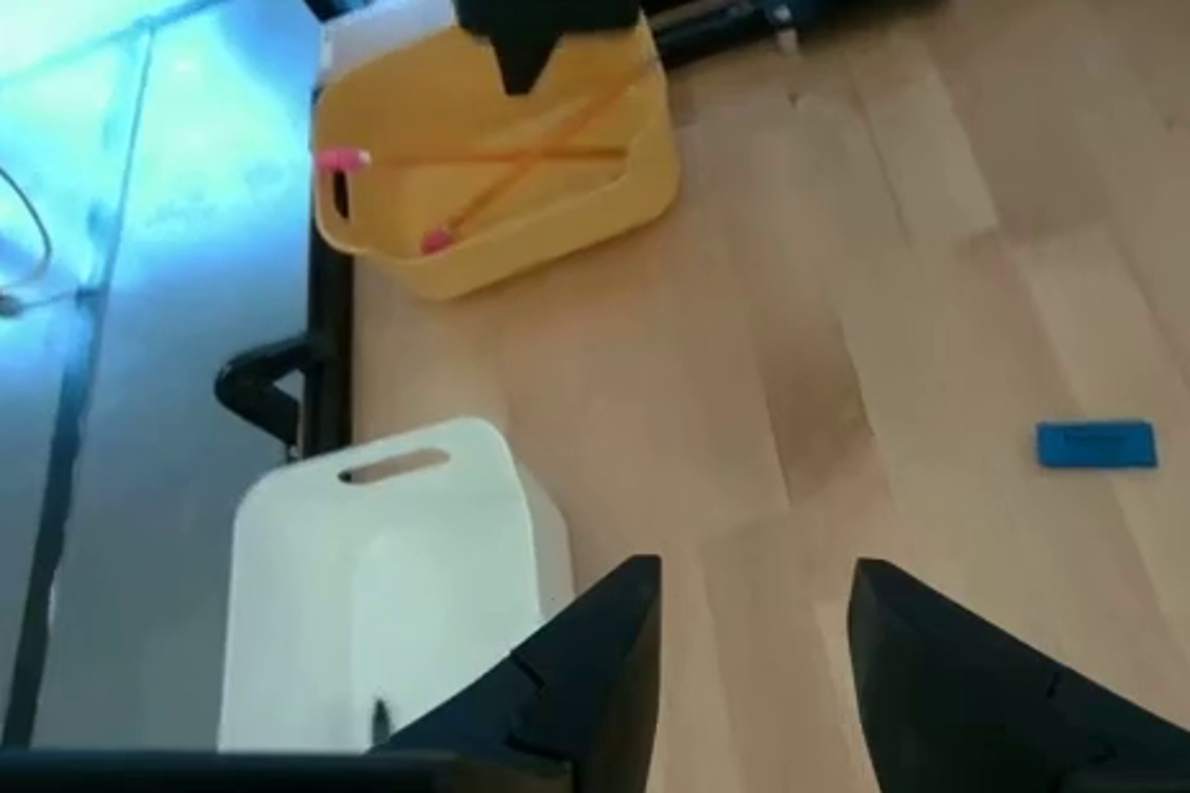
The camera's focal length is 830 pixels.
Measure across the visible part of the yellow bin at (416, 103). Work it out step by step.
Real size ≈ 20.7 cm
Edges: (316, 215), (663, 81)
Apparent size = √((663 - 316)² + (215 - 81)²) = 372 px
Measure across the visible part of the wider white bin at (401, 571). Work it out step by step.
Real size ≈ 15.3 cm
Edges: (226, 635), (565, 542)
Apparent size = √((565 - 226)² + (635 - 542)²) = 352 px
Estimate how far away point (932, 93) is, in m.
0.476
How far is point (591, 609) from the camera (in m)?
0.088
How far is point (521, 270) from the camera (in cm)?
49.4
